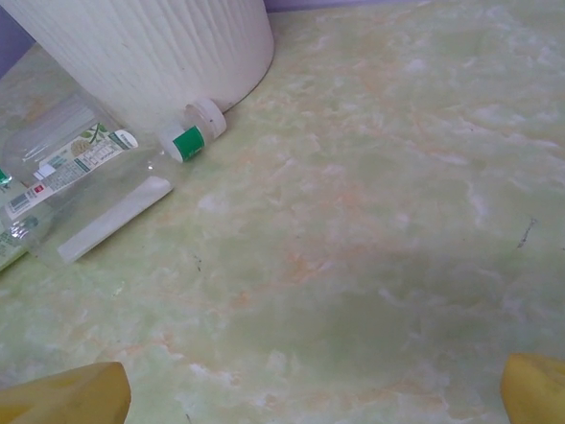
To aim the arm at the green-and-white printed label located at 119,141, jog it 168 mm left and 6 mm up.
